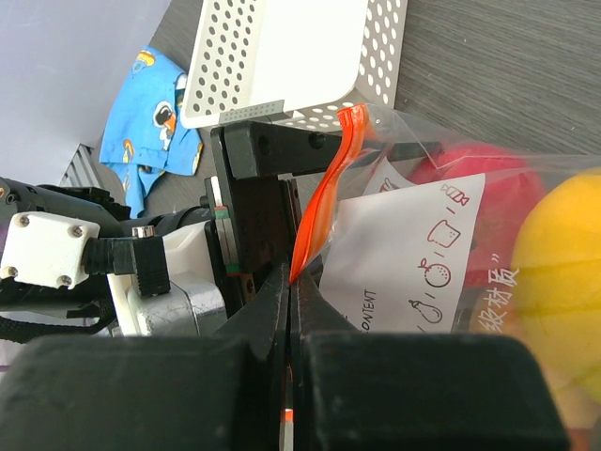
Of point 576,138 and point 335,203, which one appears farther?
point 576,138

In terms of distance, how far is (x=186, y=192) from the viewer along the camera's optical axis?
1.630 ft

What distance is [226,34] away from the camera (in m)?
0.416

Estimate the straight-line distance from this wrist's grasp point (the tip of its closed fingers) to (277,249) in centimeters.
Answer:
2.3

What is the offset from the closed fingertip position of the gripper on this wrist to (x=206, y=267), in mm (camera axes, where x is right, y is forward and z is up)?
(-34, 0, 3)

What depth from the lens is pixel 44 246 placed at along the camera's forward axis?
5.43 inches

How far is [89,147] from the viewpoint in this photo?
763mm

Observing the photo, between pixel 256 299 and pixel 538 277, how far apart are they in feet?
0.635

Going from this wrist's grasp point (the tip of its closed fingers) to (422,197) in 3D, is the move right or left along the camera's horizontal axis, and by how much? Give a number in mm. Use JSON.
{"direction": "right", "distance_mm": 59}

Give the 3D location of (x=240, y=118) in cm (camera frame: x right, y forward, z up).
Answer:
(-4.8, 32.2, 9.7)

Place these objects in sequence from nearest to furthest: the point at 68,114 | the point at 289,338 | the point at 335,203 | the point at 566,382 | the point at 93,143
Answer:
the point at 289,338
the point at 335,203
the point at 566,382
the point at 68,114
the point at 93,143

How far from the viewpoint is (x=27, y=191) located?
0.144 m

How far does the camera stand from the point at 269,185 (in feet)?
0.545

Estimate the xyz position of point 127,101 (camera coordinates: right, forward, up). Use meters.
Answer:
(-0.258, 0.562, 0.198)

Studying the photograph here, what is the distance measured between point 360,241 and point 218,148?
0.068 m

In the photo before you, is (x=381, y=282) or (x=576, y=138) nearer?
(x=381, y=282)

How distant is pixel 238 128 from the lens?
140 mm

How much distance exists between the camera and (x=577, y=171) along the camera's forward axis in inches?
9.27

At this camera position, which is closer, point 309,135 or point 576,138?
point 309,135

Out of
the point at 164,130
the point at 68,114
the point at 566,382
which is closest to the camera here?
the point at 566,382

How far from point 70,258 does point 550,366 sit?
0.835 ft

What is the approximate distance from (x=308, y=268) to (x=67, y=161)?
2.633 ft

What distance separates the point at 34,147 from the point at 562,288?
0.851 meters

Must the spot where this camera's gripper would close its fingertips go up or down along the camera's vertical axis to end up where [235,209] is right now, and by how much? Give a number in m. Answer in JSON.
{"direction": "up", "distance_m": 0.026}

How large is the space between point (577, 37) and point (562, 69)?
2.3 centimetres

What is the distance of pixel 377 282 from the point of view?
0.147 metres

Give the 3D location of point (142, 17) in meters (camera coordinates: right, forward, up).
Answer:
(-0.277, 0.659, 0.383)
